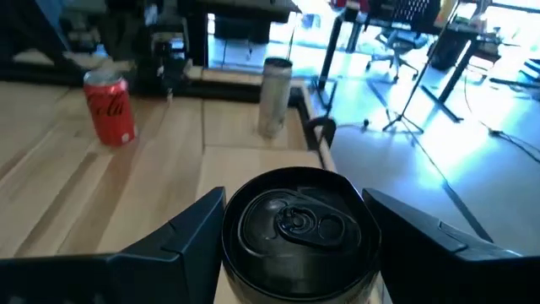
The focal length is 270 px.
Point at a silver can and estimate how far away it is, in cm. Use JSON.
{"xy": [272, 104], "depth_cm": 54.1}
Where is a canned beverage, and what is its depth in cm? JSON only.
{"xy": [105, 84], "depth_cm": 42.9}
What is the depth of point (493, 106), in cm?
314.0
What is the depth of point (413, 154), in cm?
217.1
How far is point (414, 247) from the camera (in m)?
0.074
